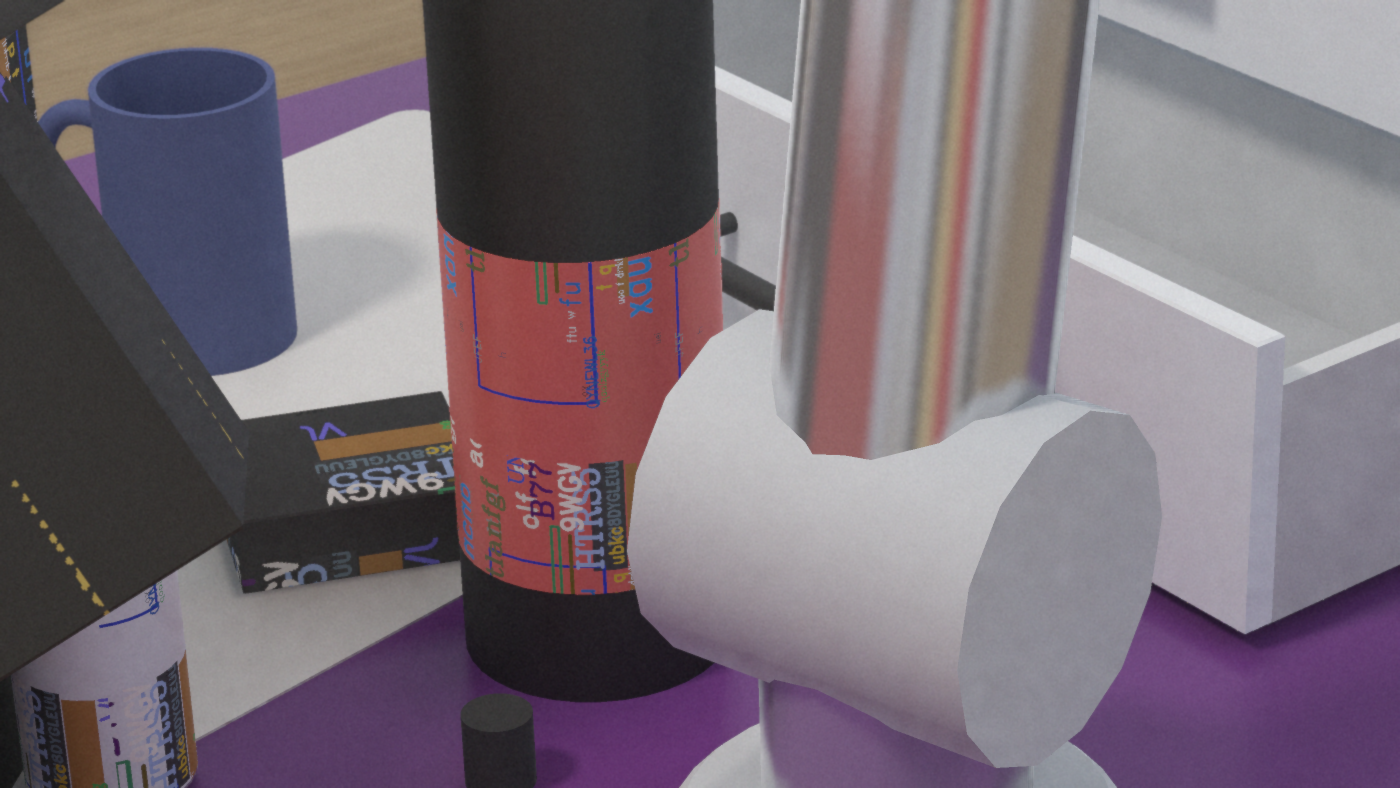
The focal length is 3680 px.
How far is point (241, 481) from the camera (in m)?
0.679
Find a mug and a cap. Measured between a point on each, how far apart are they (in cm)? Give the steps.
Mug: at (197, 193), depth ~ 135.5 cm
Cap: at (498, 742), depth ~ 111.7 cm
Difference across the image ~ 21.8 cm
Depth difference = 135.5 - 111.7 = 23.8 cm
Distance = sqrt(difference across the image**2 + depth difference**2) = sqrt(21.8**2 + 23.8**2) = 32.3 cm
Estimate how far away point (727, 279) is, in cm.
130.7
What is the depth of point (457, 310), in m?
1.136
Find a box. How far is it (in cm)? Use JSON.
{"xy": [347, 493], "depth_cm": 124.5}
